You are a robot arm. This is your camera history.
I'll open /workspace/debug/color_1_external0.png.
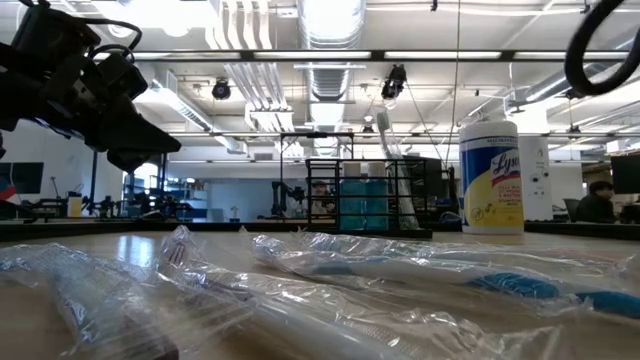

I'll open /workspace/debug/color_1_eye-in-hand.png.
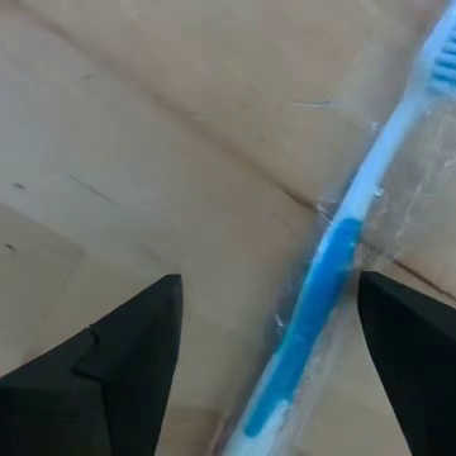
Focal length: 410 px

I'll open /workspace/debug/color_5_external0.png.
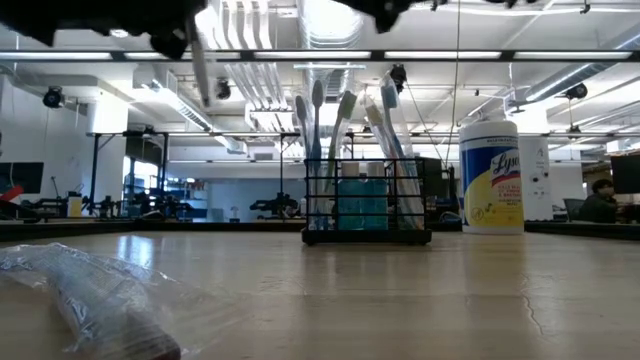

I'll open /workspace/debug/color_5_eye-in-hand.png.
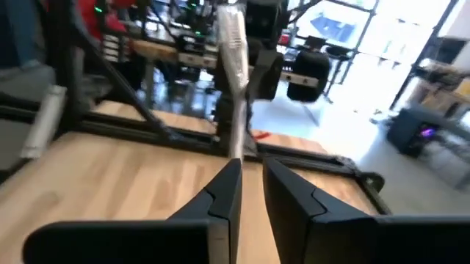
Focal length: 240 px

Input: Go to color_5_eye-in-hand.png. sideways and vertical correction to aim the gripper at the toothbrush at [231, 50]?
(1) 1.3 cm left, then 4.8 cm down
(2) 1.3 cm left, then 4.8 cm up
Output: (2)
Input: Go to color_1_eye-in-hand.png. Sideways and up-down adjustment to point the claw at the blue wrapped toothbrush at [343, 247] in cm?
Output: 1.5 cm right, then 1.4 cm up
